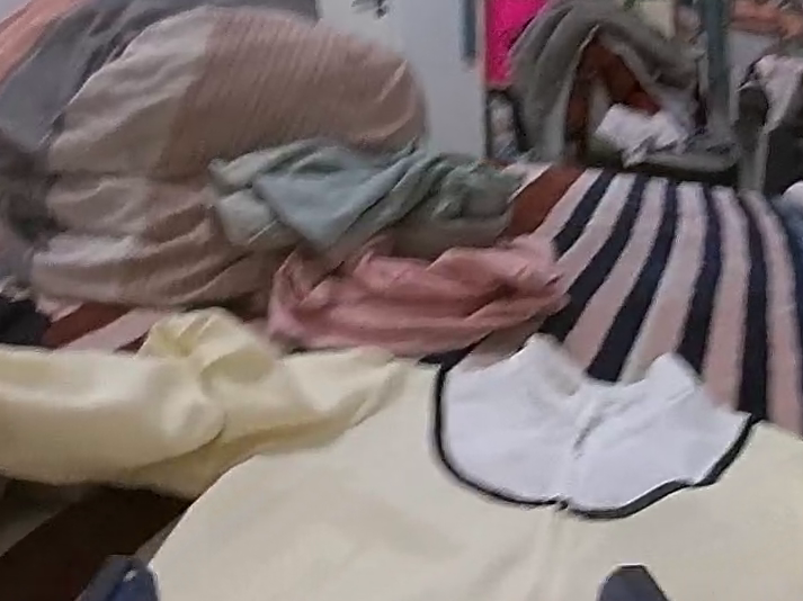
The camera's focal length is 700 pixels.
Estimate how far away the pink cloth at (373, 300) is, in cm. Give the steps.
Real span ≈ 26.9 cm
Edges: (271, 304), (564, 293)
Span in pixels = √((564 - 271)² + (304 - 293)²) = 293 px
Distance from the camera = focal length × real span / span in pixels = 700 × 26.9 / 293 = 64.3 cm
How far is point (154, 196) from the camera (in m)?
0.73
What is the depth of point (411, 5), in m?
2.93
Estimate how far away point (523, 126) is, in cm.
207.1
